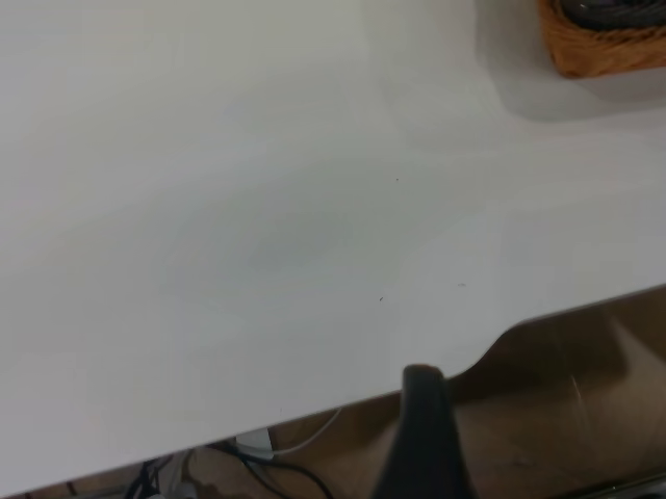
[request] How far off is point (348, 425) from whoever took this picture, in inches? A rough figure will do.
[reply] Point (348, 425) sits about 46 in away.
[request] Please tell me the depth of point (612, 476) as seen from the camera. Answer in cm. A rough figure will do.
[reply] 114 cm or so.
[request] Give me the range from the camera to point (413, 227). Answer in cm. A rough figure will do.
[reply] I'd say 47 cm.
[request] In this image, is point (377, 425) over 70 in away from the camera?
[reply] nope
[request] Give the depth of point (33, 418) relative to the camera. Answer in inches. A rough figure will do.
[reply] I'd estimate 17 in.
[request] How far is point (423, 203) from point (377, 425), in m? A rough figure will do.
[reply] roughly 0.78 m
